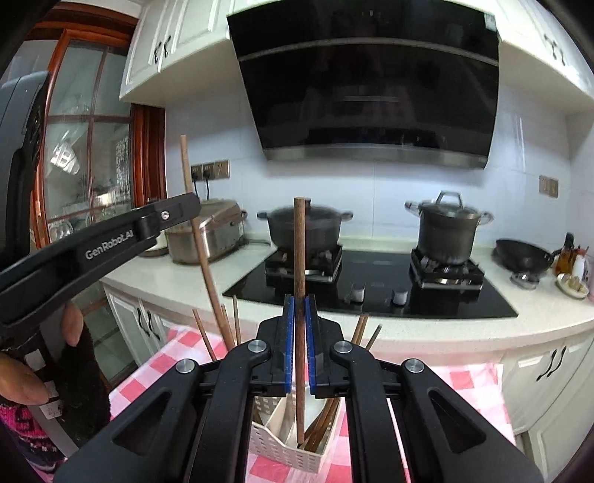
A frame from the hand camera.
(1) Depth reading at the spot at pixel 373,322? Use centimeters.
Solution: Roughly 45.1 centimeters from the viewpoint.
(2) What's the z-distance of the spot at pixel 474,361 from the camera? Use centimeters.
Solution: 35.9 centimeters or so.
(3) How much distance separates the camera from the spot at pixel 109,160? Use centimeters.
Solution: About 94.5 centimeters from the camera.
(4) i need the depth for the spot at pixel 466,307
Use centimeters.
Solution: The camera is 44.6 centimeters from the spot at pixel 466,307.
